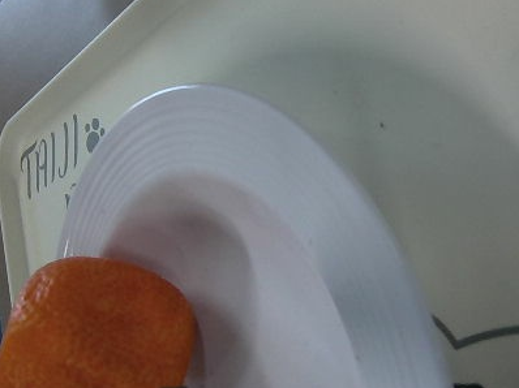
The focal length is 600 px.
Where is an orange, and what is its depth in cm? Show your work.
Pixel: (101, 332)
Endpoints: (7, 325), (181, 384)
Span in the image = √((181 − 7)² + (384 − 325)²) = 184 px
Real span ≈ 6.1 cm
Depth = focal length × real span ÷ span in the image = 600 × 6.1 ÷ 184 = 19.9 cm
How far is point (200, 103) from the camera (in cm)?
17.4
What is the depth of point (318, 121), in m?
0.213
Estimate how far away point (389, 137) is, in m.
0.193
